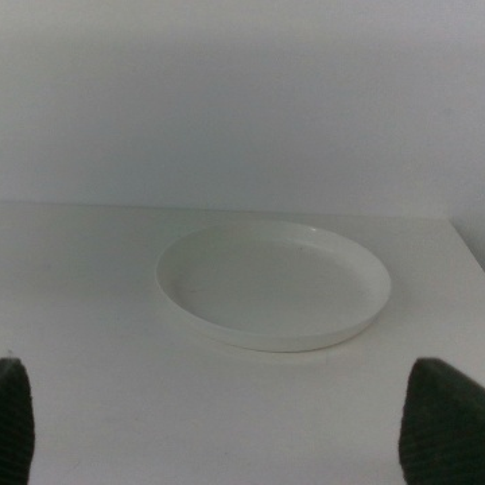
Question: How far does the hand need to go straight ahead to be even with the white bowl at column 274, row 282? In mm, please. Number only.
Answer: 364

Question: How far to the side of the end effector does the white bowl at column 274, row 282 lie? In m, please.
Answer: 0.065 to the right

